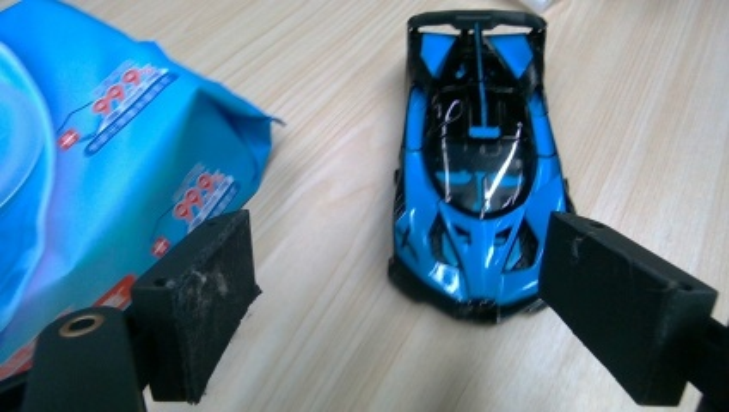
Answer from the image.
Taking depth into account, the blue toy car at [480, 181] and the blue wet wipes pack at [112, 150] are 12.9 cm apart.
